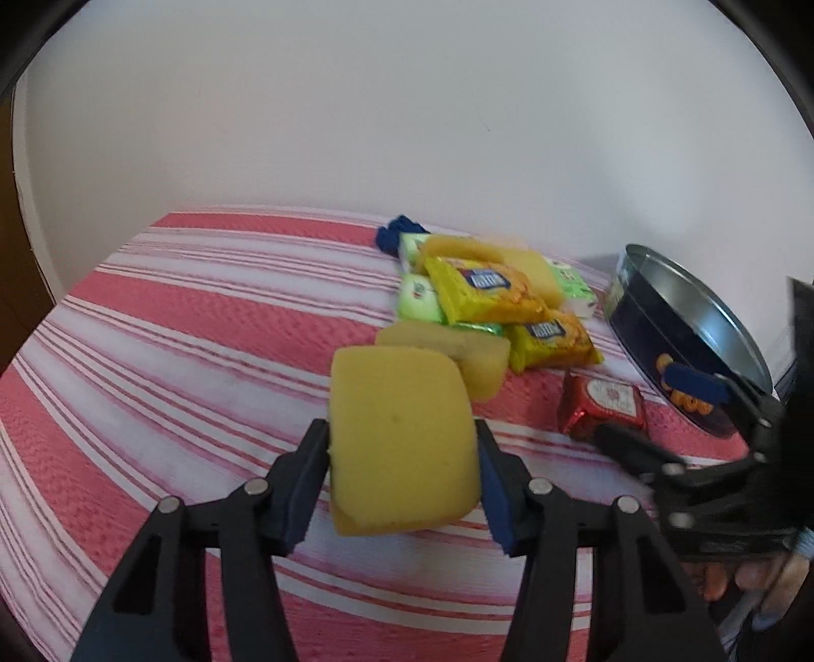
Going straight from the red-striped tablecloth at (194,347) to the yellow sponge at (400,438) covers 17.2cm.
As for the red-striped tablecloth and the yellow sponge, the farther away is the red-striped tablecloth.
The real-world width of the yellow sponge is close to 5.2cm.
